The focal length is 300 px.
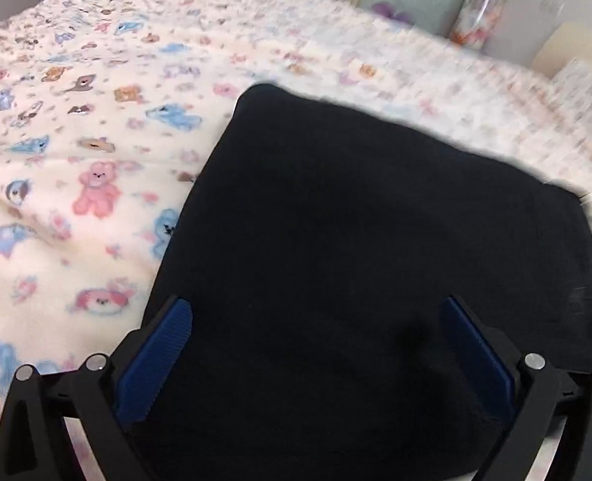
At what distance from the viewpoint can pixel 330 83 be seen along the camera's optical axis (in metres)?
0.335

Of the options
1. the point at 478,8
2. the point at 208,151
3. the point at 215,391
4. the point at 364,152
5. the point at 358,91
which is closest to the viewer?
the point at 215,391

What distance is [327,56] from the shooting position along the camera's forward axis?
0.371 meters

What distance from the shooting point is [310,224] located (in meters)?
0.143

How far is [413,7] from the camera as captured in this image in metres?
1.493

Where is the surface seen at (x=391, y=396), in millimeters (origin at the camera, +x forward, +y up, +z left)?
(107, -65, -38)

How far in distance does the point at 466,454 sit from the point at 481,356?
6.1 centimetres

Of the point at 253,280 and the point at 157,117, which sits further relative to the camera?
the point at 157,117

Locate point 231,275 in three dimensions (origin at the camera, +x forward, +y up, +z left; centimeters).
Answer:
(12.5, -1.5, 2.7)

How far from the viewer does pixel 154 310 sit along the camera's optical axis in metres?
0.112

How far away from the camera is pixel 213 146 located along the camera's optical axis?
209 millimetres

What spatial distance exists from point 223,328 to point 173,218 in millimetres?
68

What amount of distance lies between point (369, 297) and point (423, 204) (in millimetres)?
68

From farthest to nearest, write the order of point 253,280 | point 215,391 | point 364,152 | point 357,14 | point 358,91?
point 357,14, point 358,91, point 364,152, point 253,280, point 215,391

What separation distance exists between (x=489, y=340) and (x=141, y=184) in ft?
0.584

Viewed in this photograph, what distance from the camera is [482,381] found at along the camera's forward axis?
0.073 m

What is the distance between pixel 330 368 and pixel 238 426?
42 mm

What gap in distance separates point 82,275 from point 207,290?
6.8 centimetres

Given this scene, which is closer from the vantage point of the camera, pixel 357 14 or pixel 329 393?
pixel 329 393

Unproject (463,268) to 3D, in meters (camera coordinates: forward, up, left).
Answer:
(0.143, -0.017, -0.089)

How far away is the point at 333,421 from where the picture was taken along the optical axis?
3.94 inches

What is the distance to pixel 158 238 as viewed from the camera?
0.141m

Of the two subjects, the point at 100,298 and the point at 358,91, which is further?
the point at 358,91
